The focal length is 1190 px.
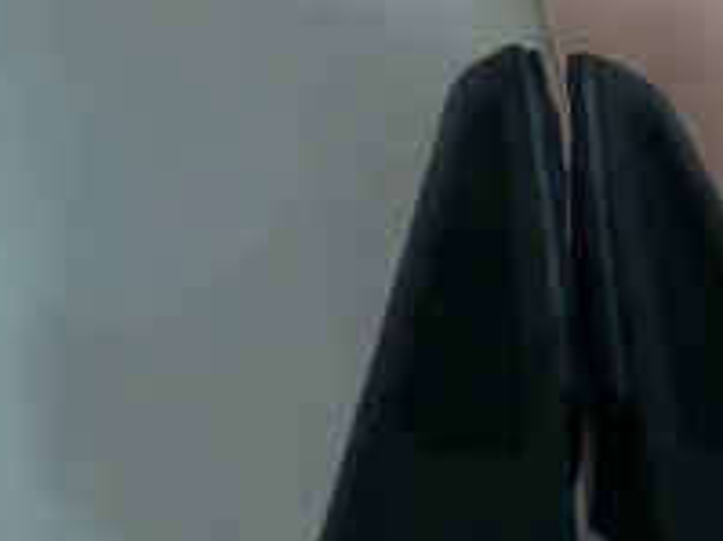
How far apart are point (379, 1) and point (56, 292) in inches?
2.37

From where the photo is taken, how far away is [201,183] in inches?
6.44

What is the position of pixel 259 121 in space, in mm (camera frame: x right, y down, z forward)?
(-13, -20, 161)

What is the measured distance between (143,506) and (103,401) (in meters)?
0.015

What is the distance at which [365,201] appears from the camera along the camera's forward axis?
15.5 centimetres

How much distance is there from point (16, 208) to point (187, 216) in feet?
0.084

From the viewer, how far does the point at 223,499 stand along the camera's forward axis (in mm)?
160

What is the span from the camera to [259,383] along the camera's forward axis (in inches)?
6.29

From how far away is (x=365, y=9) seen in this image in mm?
154

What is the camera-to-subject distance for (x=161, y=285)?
165 mm

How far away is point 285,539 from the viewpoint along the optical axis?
156 millimetres

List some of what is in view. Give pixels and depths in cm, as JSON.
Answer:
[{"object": "small bowl", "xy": [1, 201], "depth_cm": 17.3}]

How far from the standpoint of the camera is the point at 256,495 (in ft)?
0.521

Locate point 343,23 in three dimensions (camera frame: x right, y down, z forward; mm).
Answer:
(-2, -33, 155)
